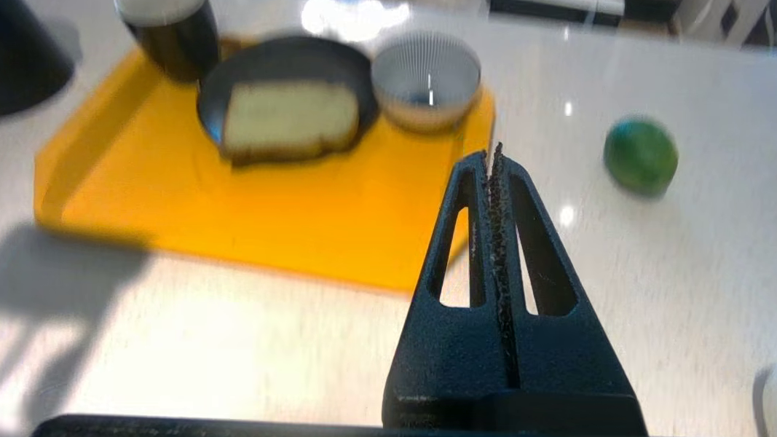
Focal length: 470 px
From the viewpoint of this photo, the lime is 45.0 cm away.
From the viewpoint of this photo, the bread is 47.8 cm away.
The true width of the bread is 13.3 cm.
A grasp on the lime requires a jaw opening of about 7.2 cm.
